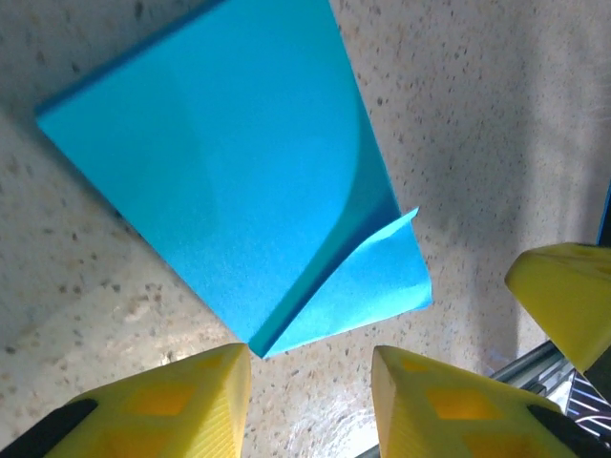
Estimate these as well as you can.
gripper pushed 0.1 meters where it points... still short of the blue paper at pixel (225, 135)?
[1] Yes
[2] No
[2] No
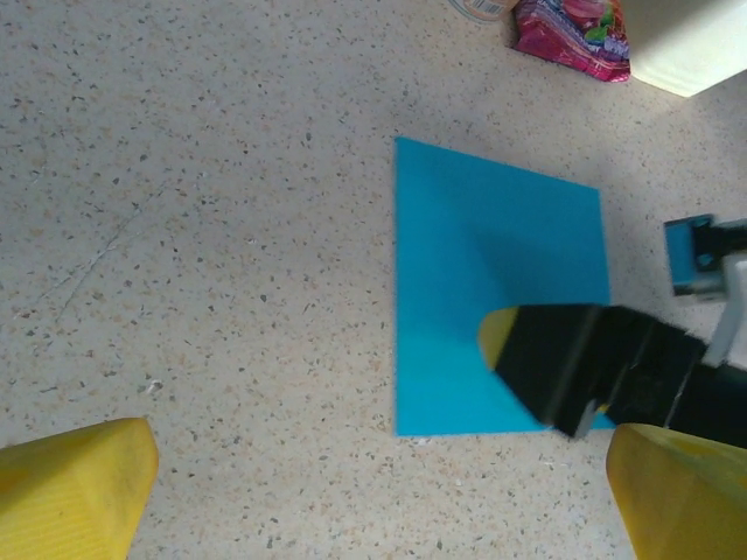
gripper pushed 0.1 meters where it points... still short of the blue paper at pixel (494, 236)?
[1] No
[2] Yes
[2] Yes
